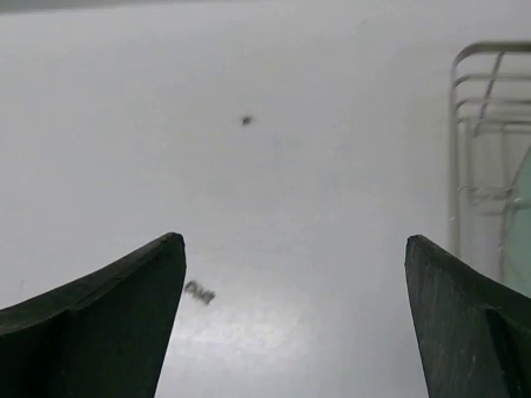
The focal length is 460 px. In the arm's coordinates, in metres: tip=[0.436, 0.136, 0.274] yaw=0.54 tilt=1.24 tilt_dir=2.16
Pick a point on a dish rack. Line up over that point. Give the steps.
Dish rack: at (508, 86)
Going straight down, the gripper lands at: (353, 315)
Offset right in the image: about 0.149 m
Offset up in the image: about 0.202 m
Image right, in the arm's axes = (cos(yaw), sin(yaw)) = (cos(0.54), sin(0.54)) = (0.858, 0.514)
Image up, in the arm's axes = (-sin(yaw), cos(yaw)) = (-0.514, 0.858)
Move = offset right * image right + offset up * image up = 0.149 * (0.858, 0.514) + 0.202 * (-0.514, 0.858) = (0.024, 0.250) m
Goal = tip + move = (0.436, 0.136) + (0.024, 0.250) = (0.460, 0.386) m
Length of the move = sqrt(0.024^2 + 0.250^2) = 0.251 m
Lined up before moving (within 0.02 m)? 0.251 >= 0.02, so no
